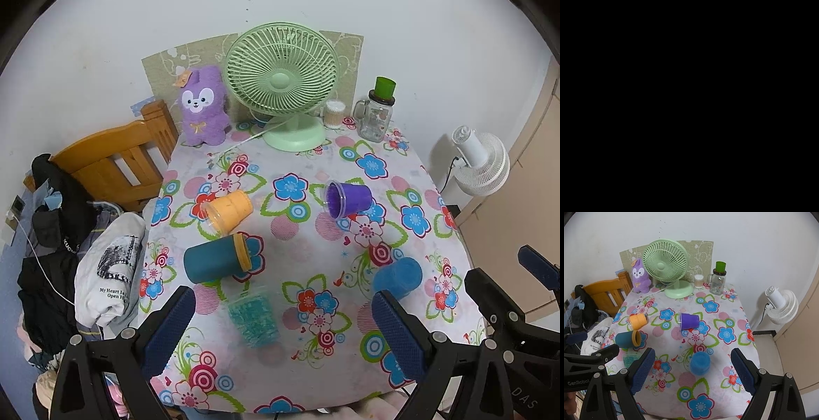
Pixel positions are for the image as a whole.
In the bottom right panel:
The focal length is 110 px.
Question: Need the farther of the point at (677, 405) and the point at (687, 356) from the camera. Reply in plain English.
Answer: The point at (687, 356) is the farther one.

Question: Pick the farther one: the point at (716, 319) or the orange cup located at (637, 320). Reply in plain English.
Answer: The farther one is the point at (716, 319).

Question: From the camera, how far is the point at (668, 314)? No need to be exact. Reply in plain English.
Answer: The camera is 502 millimeters from the point at (668, 314).

